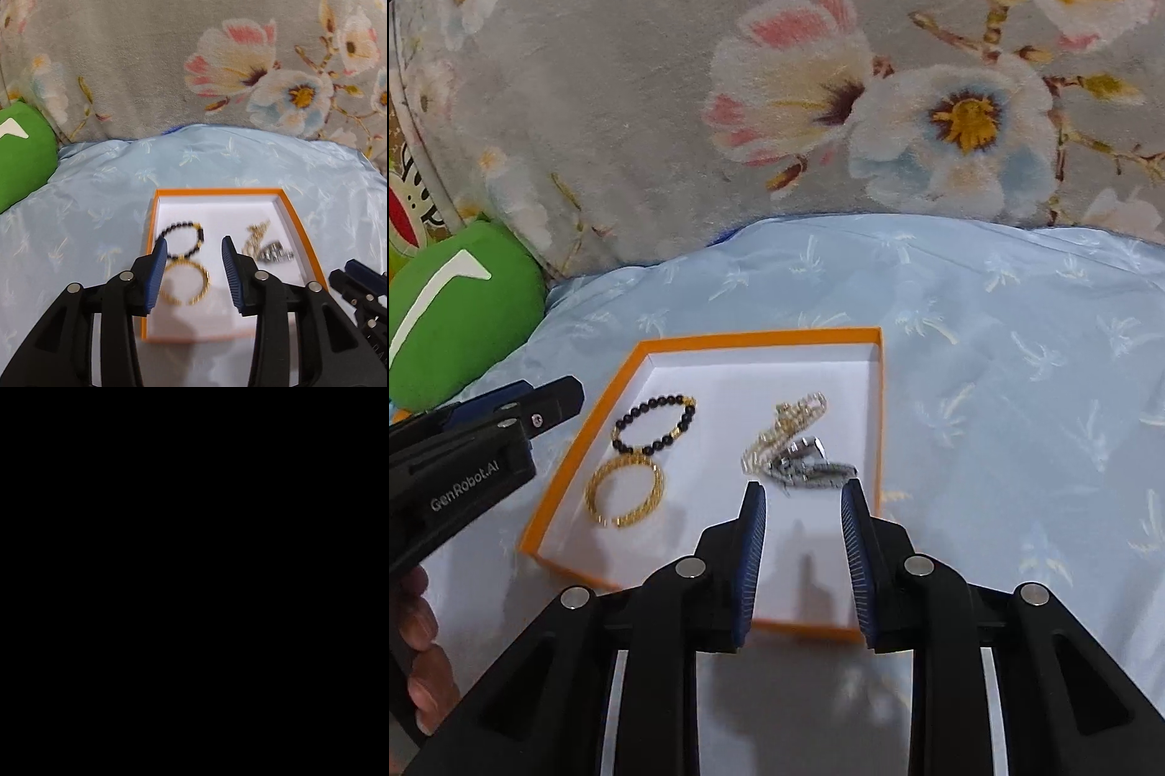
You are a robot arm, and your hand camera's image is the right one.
> is the camera less than 500mm away from the orange-rimmed white box at (764,336)
True or false?
True.
> How far is the surface at (675,474) away from the orange-rimmed white box at (764,336)?
Approx. 124mm.
> From the camera, how far is the surface at (605,233)?
Approx. 460mm.
> The surface at (737,202) to the surface at (605,233), how far?
Approx. 195mm.
> What depth would a depth sensor at the camera report for the surface at (675,474)?
Approx. 252mm.
